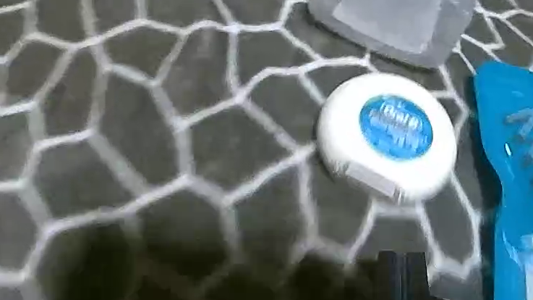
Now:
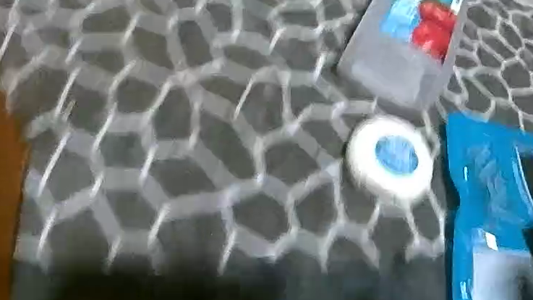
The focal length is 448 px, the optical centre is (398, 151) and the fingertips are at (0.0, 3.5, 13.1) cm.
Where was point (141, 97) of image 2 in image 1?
[35, 76]
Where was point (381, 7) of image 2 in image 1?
out of view
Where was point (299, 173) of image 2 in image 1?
[246, 167]
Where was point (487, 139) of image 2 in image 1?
out of view
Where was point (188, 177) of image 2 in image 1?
[81, 180]
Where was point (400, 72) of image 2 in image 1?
[401, 10]
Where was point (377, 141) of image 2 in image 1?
[365, 105]
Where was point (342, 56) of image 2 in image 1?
out of view
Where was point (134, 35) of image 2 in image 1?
[41, 0]
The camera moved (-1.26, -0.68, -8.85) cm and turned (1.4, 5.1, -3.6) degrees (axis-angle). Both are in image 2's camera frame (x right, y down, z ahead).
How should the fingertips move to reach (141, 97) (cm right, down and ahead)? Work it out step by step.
Same point in image 1: (35, 76)
Lens distortion: too large to triangulate
Depth by eye ≈ 20.2 cm
Right of the camera ≈ -13.2 cm
Down from the camera ≈ -2.8 cm
From the fingertips = (right, down, depth) - fingertips = (-13.2, -2.8, 20.2) - (0.0, 3.5, 13.1) = (-13.2, -6.3, 7.1) cm
If I closed now, would that point be between the fingertips? no
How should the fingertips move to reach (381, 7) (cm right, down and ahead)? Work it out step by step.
Same point in image 1: out of view, so can't triangulate
Depth by eye ≈ 25.7 cm
Right of the camera ≈ -1.0 cm
Down from the camera ≈ -8.5 cm
From the fingertips = (right, down, depth) - fingertips = (-1.0, -8.5, 25.7) - (0.0, 3.5, 13.1) = (-1.0, -12.0, 12.6) cm
If I closed now, would that point be between the fingertips? no
